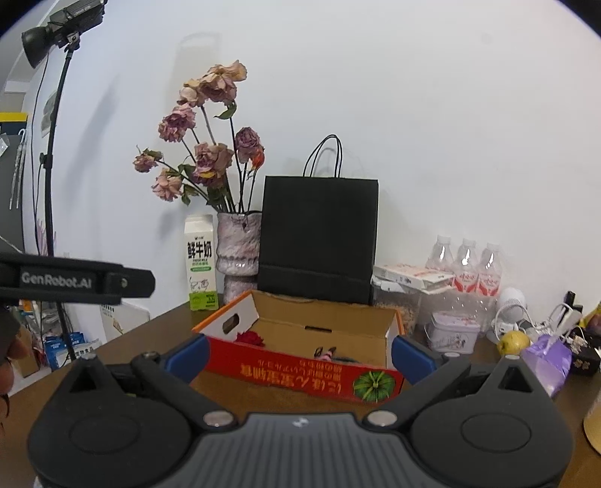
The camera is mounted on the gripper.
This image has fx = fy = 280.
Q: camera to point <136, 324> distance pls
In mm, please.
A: 1024 millimeters or so.
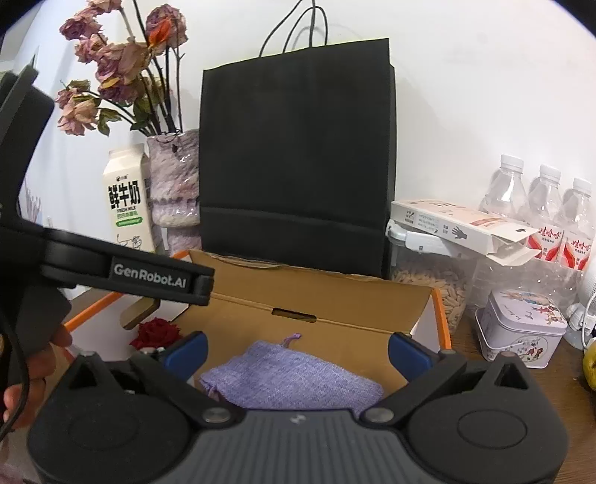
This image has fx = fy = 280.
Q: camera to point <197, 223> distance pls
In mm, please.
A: 393 millimeters or so.
